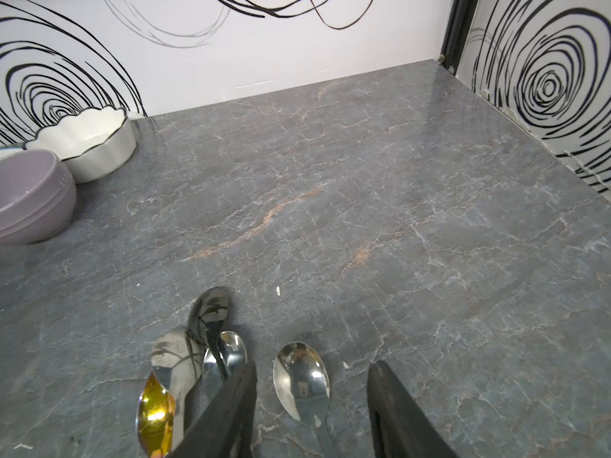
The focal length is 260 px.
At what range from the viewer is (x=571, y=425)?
15.7 centimetres

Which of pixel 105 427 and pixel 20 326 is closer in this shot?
pixel 105 427

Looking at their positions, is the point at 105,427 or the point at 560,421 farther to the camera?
the point at 105,427

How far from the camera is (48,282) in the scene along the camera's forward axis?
277mm

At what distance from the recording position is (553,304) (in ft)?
0.66

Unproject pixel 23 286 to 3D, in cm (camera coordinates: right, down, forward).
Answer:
(-29.9, 5.7, 27.9)

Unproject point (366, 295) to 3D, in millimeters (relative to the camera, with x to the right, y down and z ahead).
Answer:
(53, 54, 224)

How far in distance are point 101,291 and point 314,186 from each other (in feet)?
0.81

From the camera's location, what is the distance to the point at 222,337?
20.4cm

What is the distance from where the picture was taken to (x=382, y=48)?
1.612ft

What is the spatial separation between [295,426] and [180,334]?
11.8 cm

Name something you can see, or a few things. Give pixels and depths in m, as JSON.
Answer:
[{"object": "steel spoon", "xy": [301, 380], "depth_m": 0.179}]

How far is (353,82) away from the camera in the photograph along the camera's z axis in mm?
466

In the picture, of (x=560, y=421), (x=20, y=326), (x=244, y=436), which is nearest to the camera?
(x=244, y=436)

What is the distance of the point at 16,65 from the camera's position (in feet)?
1.45

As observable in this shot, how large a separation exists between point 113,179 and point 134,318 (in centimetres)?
22.9

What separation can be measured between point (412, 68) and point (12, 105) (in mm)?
736

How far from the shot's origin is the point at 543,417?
161mm
